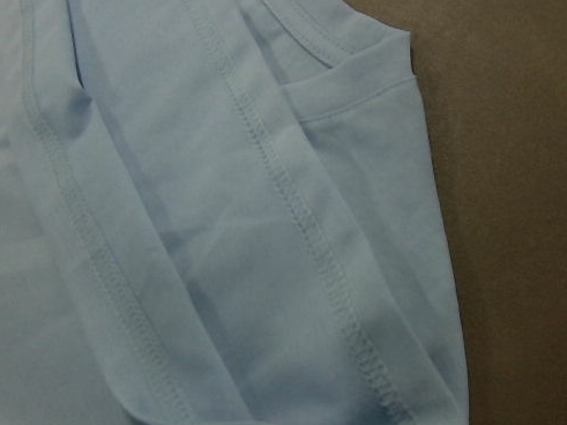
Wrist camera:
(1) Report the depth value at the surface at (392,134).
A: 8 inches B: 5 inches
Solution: A
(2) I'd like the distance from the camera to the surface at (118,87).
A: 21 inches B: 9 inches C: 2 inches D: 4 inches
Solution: B
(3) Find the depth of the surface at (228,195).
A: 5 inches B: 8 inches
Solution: B
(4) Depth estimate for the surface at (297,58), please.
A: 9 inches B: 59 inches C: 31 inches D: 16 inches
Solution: A
